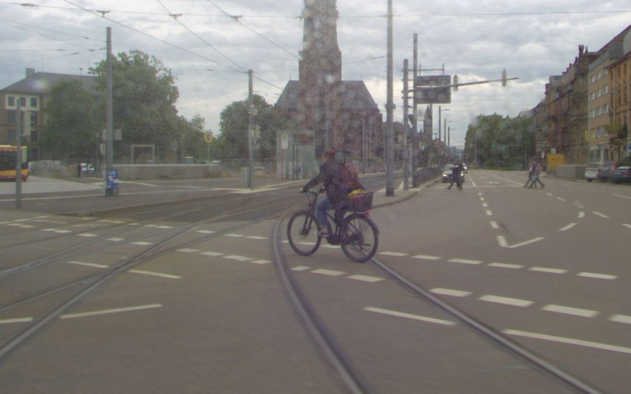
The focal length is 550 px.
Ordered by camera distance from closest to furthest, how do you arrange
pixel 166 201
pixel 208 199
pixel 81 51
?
pixel 166 201 → pixel 208 199 → pixel 81 51

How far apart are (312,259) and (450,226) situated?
200 inches

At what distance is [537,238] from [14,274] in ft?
28.9

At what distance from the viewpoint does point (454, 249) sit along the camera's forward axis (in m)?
9.38

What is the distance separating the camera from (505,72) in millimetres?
28622

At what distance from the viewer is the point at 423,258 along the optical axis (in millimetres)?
8671

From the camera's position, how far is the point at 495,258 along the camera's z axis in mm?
8453

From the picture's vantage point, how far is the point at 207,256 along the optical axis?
935cm

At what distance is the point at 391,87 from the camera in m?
23.2

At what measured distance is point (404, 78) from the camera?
97.6 ft

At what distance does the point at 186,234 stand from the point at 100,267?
3.83m

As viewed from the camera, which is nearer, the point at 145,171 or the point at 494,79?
the point at 494,79

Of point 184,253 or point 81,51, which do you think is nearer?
point 184,253

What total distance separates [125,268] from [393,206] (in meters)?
11.8

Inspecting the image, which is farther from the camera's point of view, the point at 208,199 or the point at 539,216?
the point at 208,199

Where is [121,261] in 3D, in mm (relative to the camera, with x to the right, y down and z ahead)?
(-3009, 951, 9080)

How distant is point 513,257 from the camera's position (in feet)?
27.6

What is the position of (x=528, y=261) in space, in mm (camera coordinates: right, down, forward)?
(3203, 936, 8009)

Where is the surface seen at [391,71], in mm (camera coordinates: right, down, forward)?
(3281, -5203, 23144)

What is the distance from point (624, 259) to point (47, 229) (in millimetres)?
12093

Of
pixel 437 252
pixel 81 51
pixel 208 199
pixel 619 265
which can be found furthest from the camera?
pixel 81 51

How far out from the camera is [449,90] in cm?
2950

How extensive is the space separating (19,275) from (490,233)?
8.40m
